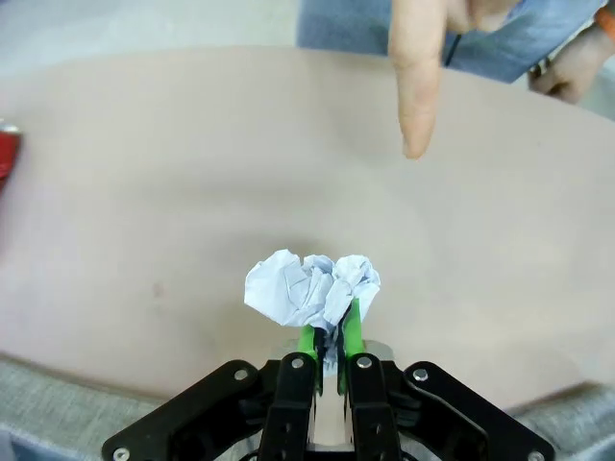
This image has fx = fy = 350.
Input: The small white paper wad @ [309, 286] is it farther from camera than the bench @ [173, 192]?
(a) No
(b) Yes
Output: (a) No
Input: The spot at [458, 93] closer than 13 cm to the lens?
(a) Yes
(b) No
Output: (b) No
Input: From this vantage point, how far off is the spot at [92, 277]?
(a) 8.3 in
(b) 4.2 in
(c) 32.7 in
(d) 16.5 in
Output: (a) 8.3 in
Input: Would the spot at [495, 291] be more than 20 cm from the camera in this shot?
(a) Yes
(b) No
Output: (a) Yes
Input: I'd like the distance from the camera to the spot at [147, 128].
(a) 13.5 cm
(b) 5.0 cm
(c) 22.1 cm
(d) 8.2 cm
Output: (c) 22.1 cm
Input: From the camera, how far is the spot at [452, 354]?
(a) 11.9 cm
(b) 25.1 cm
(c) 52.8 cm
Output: (b) 25.1 cm
